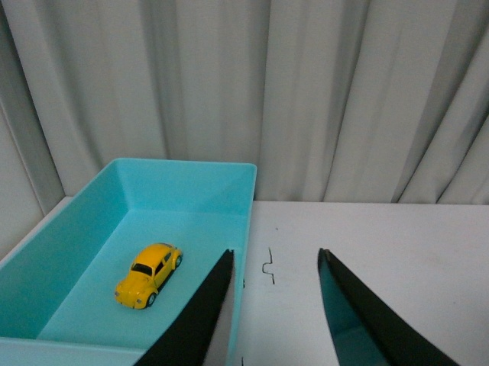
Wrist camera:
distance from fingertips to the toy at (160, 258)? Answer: 32.7 cm
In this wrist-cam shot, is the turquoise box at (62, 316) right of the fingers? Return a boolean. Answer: False
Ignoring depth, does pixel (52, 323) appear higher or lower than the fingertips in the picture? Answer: Lower
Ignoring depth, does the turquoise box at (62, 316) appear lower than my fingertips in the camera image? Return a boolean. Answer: True
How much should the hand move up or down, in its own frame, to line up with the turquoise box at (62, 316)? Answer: 25.1 cm down
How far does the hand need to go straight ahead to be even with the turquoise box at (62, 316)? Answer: 16.2 cm
